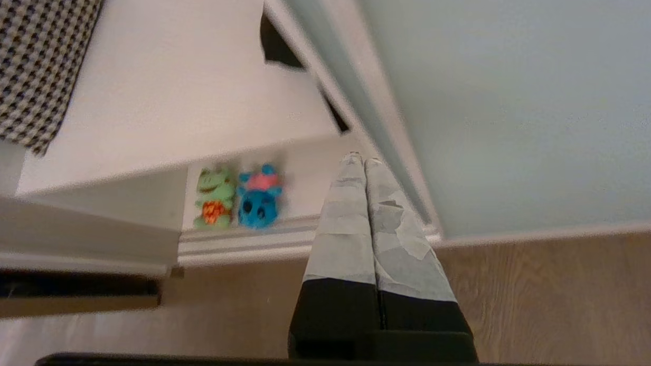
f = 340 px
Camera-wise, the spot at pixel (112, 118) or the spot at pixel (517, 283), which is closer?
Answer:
the spot at pixel (112, 118)
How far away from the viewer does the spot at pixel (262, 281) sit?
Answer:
40.9 inches
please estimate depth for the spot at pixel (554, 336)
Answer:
30.7 inches
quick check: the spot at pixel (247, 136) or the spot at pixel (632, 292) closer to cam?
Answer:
the spot at pixel (247, 136)
